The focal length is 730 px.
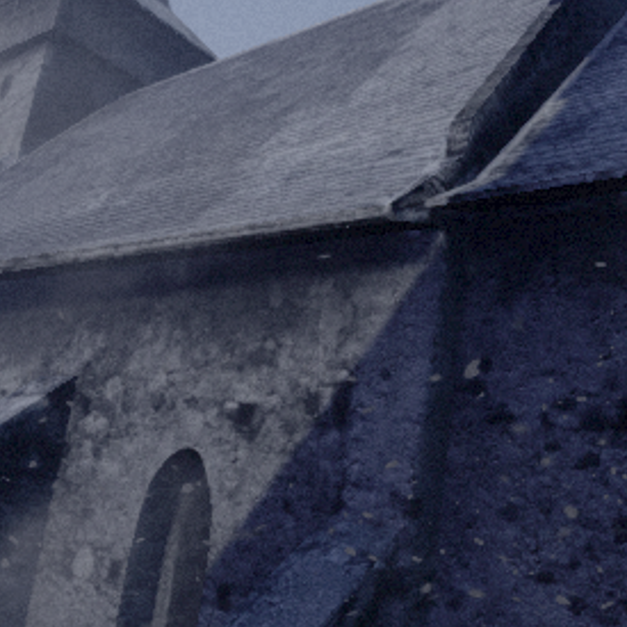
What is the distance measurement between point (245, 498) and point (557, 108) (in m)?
4.22

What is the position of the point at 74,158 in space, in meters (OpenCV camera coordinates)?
(-3.94, -2.64, 13.68)

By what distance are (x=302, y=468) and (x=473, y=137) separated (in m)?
2.83

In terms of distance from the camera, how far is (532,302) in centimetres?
491

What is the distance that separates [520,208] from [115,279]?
4487 millimetres

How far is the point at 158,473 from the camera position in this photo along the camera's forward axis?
22.1 ft

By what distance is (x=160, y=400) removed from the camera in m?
6.94

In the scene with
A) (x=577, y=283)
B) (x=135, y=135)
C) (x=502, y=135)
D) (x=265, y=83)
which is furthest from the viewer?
(x=135, y=135)

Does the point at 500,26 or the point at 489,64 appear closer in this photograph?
the point at 489,64

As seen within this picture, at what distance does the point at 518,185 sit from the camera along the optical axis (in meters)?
4.62

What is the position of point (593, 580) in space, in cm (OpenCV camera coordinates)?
(171, 162, 413)

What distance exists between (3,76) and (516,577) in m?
17.6

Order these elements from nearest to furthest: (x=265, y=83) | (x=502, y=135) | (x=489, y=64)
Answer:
(x=502, y=135) → (x=489, y=64) → (x=265, y=83)

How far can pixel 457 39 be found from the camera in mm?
8291

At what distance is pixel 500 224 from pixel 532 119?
152 centimetres

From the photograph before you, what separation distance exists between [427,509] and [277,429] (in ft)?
4.78

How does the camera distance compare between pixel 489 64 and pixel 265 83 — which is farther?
pixel 265 83

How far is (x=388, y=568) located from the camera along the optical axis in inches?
184

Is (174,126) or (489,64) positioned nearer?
(489,64)

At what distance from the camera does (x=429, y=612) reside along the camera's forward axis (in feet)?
16.0

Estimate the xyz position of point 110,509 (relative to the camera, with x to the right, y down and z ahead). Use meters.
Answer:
(-1.77, 1.80, 7.03)

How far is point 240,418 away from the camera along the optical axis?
20.2 feet

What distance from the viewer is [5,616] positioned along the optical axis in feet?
24.2
